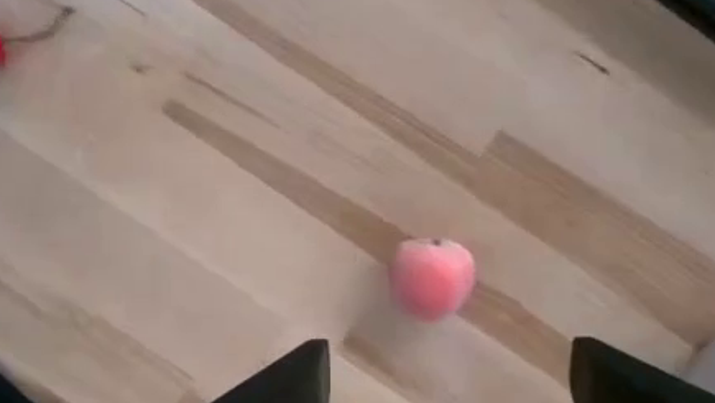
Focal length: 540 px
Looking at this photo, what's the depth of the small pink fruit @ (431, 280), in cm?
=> 19.7
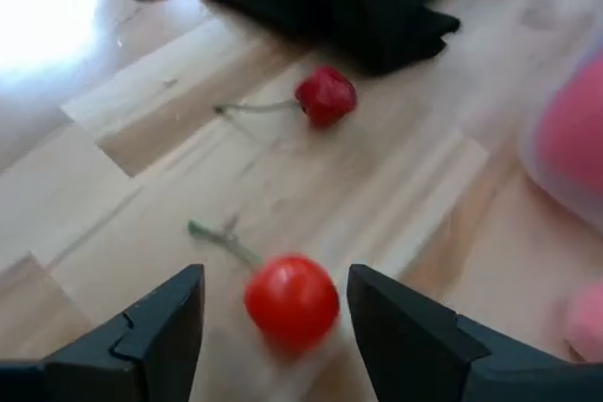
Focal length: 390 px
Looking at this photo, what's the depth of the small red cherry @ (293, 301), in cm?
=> 10.0
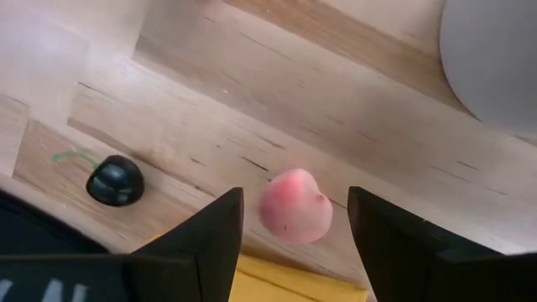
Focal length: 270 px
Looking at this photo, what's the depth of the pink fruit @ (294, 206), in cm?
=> 12.0
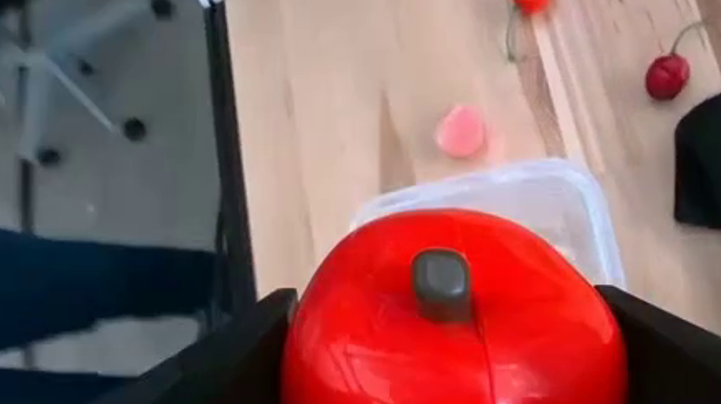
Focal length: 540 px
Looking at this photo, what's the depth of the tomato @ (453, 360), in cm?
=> 7.6
